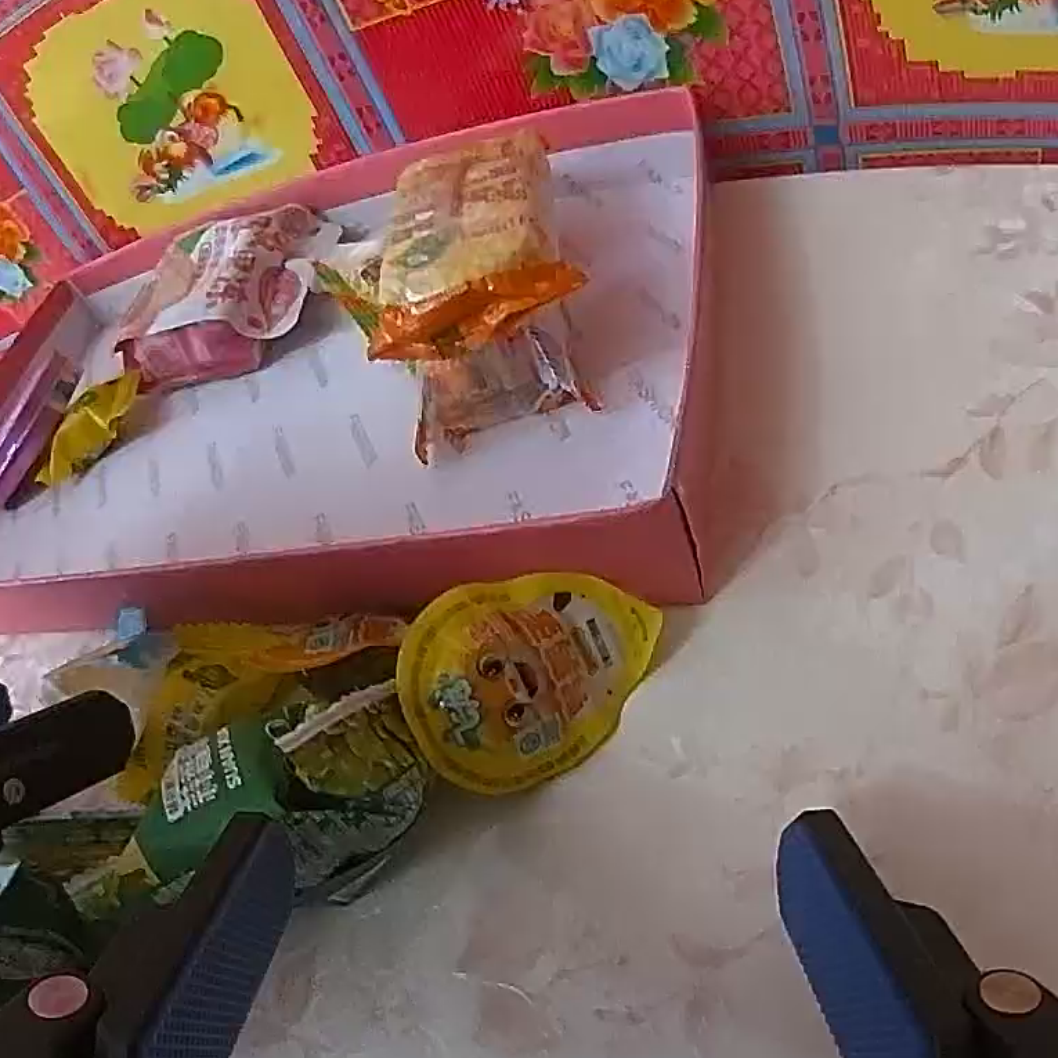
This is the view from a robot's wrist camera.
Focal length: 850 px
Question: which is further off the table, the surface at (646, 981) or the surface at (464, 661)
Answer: the surface at (464, 661)

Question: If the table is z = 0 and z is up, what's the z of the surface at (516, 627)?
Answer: 20 mm

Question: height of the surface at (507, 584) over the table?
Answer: 21 mm

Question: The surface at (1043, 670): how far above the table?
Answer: 0 mm

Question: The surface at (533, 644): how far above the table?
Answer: 19 mm

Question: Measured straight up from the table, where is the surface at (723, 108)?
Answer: 22 mm

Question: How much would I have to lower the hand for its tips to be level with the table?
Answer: 16 mm

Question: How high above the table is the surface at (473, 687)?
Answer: 22 mm

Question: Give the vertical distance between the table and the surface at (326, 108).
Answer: 58 mm

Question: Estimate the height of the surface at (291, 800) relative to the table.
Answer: 37 mm

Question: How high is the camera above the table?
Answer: 136 mm

